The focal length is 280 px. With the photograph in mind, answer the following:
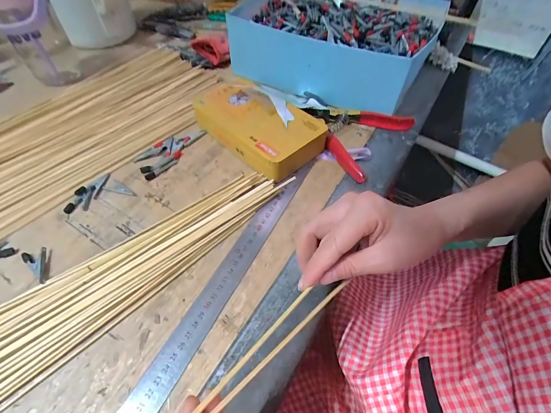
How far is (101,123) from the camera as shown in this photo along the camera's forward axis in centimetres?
42.2

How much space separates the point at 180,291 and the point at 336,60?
1.349 feet

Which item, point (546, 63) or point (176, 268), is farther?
point (546, 63)

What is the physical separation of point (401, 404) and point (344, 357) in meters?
0.07

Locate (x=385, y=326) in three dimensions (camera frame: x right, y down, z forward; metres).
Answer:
(0.134, 0.146, 0.340)

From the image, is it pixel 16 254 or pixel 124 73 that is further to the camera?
pixel 124 73

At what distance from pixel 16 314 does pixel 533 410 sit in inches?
16.30

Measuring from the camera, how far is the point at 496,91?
803 millimetres

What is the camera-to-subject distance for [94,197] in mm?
346

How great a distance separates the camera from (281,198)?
350 millimetres

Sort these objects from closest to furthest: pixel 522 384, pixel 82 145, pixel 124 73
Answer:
pixel 522 384, pixel 82 145, pixel 124 73

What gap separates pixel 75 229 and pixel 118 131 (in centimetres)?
17.2

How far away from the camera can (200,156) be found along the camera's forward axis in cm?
39.7

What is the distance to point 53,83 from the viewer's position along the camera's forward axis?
0.50m

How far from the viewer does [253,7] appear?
538 mm

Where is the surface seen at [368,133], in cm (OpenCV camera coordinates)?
(14.5, -11.2, 43.4)

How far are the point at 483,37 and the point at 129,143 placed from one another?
0.92 m

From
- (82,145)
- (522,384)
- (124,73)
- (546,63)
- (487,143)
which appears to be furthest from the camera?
(487,143)

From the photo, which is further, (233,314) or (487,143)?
(487,143)

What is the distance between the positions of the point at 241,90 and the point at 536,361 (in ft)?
1.41

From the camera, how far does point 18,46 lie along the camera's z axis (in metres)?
0.44

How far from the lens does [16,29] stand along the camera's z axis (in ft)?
1.36

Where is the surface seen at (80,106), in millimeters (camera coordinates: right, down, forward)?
(-297, -152, 426)
